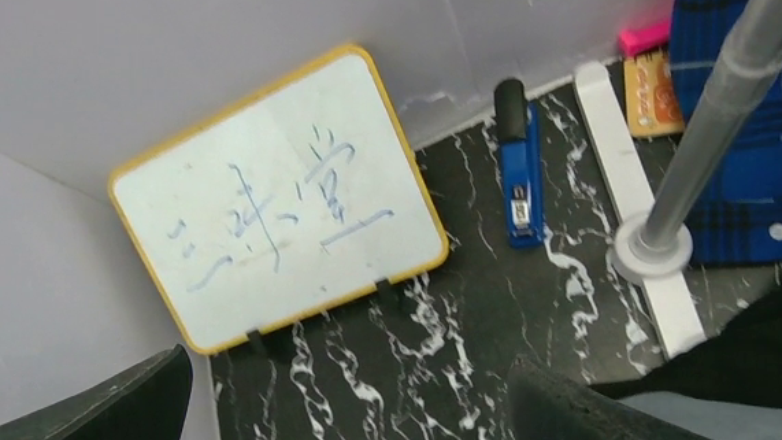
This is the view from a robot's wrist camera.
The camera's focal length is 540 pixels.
Tell the distance of the fingers tips to the whiteboard at (269, 217). [inches]
15.5 inches.
What distance separates the fabric at (752, 196) from the camera? [inches]
16.4 inches.
How far sideways must you move the gripper to be aligned with the fabric at (752, 196)? [inches]
12.4 inches right.
